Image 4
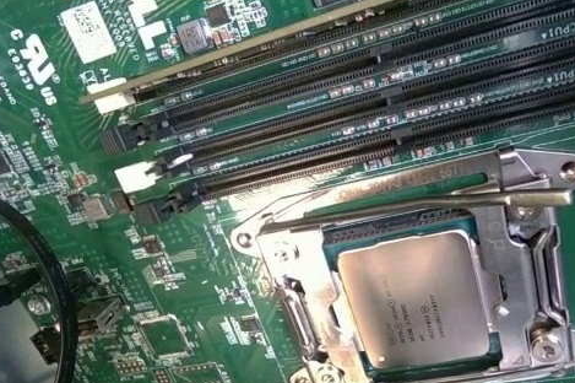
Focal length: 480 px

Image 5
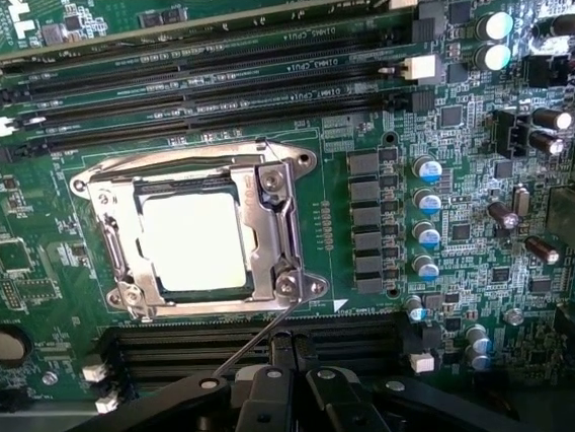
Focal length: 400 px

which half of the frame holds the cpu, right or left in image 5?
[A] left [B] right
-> A
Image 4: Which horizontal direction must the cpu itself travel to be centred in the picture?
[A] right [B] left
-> B
